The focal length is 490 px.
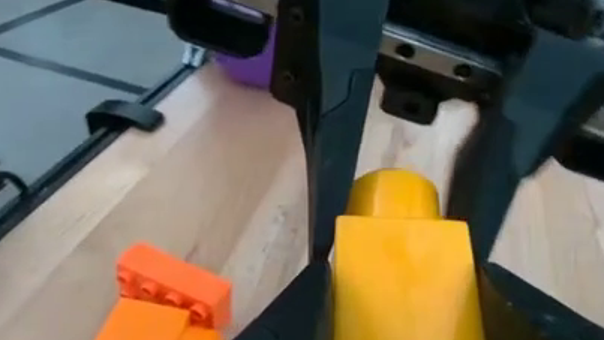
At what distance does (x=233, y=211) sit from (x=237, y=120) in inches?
4.86

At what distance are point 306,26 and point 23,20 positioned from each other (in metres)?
2.67

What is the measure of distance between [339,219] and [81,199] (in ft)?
1.00

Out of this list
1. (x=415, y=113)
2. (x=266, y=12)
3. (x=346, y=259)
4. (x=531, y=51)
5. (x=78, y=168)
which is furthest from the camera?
(x=78, y=168)

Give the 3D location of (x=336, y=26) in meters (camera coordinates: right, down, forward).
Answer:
(0.009, -0.037, 0.128)

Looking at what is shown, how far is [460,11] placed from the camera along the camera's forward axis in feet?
0.47

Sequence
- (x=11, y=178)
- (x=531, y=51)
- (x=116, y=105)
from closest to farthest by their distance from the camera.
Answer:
(x=531, y=51), (x=11, y=178), (x=116, y=105)

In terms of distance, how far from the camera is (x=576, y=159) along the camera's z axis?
16.6 cm

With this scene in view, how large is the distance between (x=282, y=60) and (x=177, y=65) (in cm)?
40.5

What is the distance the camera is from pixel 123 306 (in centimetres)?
25.6

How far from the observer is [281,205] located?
375 millimetres

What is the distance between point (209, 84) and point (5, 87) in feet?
5.76

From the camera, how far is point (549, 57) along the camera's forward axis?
12.7cm

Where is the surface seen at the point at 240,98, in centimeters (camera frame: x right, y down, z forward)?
(-5.9, -7.0, 49.7)

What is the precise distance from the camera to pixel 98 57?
221.1cm

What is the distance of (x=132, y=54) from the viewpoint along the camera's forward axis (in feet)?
7.42

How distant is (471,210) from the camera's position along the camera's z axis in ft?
0.37

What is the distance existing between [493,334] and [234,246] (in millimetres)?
266

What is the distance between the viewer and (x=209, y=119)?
0.46 m

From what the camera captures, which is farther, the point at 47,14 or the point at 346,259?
the point at 47,14

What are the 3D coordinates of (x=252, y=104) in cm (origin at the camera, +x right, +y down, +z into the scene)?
(-4.6, -6.4, 48.9)

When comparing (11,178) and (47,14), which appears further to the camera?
(47,14)

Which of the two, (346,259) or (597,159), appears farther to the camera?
(597,159)
